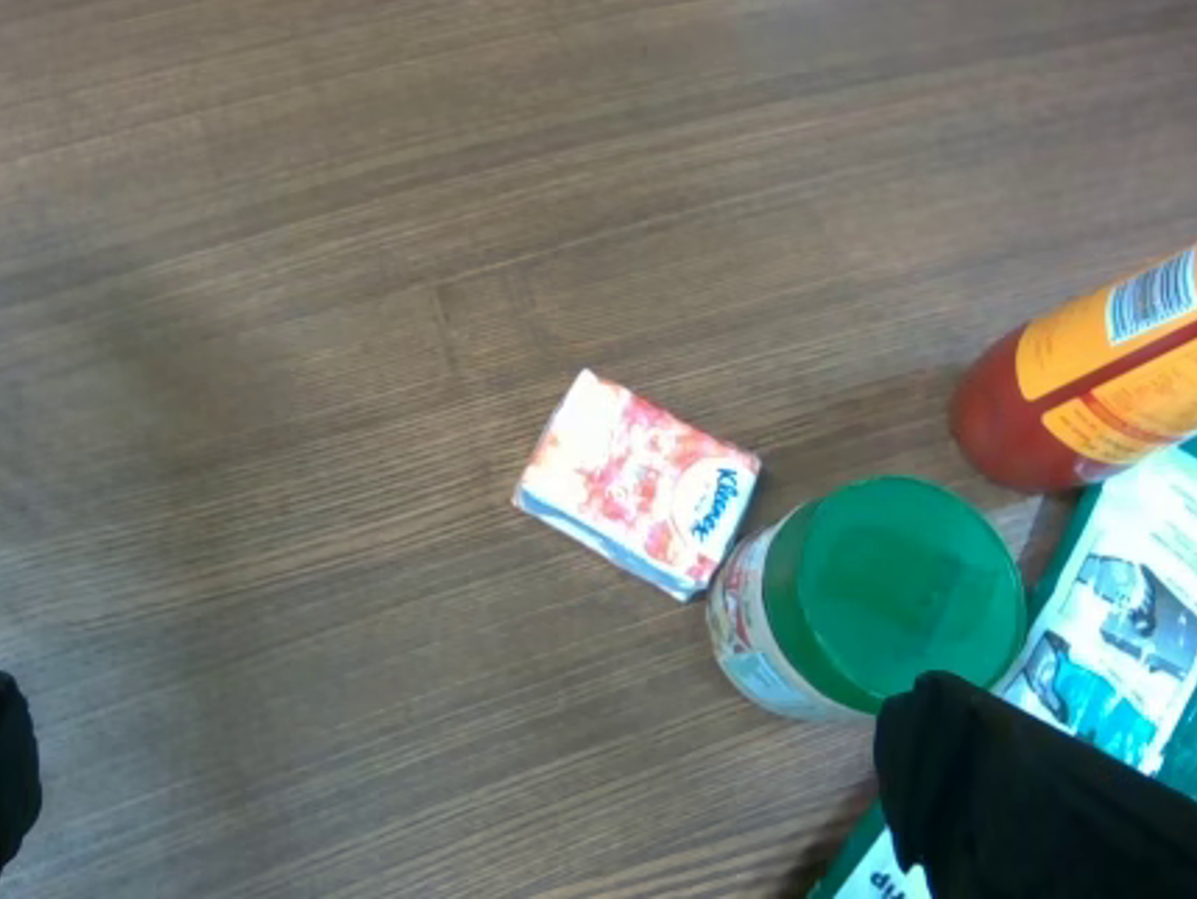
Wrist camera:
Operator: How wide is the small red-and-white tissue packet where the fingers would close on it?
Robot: I'd put it at 7.4 cm.
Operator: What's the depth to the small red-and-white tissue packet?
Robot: It's 31.5 cm away.
